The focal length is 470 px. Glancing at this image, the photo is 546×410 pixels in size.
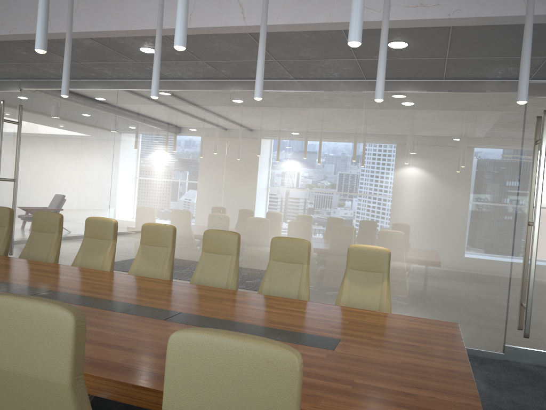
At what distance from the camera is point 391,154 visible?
20.9 ft

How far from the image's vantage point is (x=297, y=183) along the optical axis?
677 cm

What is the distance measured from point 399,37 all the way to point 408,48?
36 centimetres

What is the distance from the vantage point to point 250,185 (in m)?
6.99

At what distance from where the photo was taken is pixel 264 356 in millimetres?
1380

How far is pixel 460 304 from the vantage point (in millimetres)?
6095

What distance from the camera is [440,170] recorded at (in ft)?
20.3

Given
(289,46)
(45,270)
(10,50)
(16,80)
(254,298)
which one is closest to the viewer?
(254,298)

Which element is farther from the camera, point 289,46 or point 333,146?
point 333,146

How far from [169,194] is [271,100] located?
2155 mm

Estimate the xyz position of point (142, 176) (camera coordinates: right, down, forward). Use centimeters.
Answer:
(-209, -45, 756)

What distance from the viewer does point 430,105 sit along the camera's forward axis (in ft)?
20.4

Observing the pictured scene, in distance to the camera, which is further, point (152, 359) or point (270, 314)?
point (270, 314)

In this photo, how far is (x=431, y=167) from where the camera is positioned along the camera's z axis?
20.4ft

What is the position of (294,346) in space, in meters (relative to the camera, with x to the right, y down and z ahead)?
(0.14, 0.89, 2.99)

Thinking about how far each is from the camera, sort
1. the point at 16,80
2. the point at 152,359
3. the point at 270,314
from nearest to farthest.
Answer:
the point at 152,359
the point at 270,314
the point at 16,80

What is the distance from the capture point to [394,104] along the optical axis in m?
6.36

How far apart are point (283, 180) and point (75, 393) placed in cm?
538

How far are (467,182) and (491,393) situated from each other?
2545mm

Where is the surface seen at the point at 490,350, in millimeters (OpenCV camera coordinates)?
(2749, 1838, 5983)

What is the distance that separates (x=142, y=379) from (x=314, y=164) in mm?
4783

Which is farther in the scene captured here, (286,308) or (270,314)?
(286,308)

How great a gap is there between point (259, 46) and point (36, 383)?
122 inches
